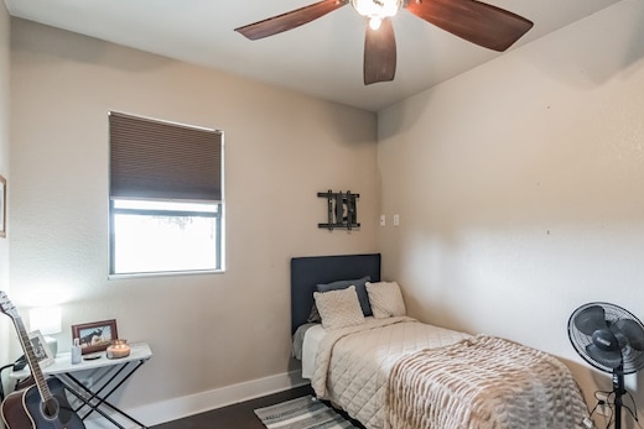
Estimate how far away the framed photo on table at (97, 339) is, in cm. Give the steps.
Edges: (72, 338), (117, 332)
True size ≈ 31.8 cm
Apparent size = √((117 − 72)² + (338 − 332)²) = 45 px
Focal length ≈ 350 px
Distance = focal length × true size / apparent size = 350 × 31.8 / 45 = 247.3 cm
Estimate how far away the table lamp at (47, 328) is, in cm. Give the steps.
Edges: (52, 304), (52, 357)
True size ≈ 33.2 cm
Apparent size = 357 − 304 = 53 px
Distance = focal length × true size / apparent size = 350 × 33.2 / 53 = 219.2 cm
